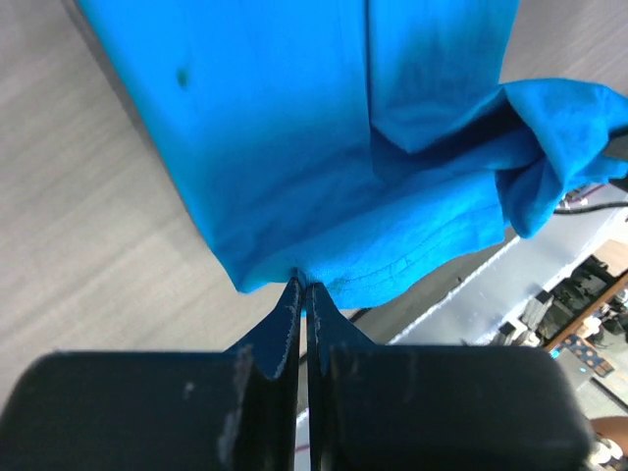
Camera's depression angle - 37 degrees
